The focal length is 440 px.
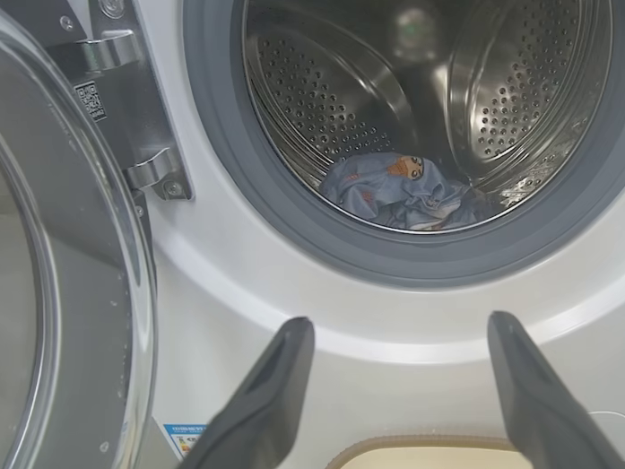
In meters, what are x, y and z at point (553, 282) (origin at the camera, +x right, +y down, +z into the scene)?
(0.208, 0.042, 0.344)

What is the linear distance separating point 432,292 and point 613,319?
162 mm

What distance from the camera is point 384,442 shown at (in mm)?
414

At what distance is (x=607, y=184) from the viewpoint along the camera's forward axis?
290 mm

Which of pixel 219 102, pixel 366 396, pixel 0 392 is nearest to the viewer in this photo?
pixel 0 392

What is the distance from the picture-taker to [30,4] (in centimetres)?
23.2

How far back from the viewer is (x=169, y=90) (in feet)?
1.026

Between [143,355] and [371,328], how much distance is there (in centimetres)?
23.5

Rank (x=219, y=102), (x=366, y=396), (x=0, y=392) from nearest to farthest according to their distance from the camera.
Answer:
(x=0, y=392) < (x=219, y=102) < (x=366, y=396)

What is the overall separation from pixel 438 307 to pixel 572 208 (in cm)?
14.4

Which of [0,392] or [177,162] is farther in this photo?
[177,162]

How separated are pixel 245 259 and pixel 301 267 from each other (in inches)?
1.82

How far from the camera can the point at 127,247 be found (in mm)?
194

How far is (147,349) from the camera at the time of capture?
0.204m

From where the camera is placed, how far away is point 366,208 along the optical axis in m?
0.483

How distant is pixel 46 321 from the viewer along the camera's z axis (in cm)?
24.2

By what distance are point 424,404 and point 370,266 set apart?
0.541ft

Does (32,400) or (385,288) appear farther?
(385,288)

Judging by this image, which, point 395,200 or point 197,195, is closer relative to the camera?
point 197,195

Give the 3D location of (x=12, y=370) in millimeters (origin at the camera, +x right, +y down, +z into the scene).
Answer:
(-143, 66, 238)

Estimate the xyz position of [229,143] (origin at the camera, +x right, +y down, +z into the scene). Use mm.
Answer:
(-57, -64, 326)

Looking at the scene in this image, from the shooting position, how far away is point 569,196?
30.7cm

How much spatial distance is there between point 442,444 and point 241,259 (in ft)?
0.859
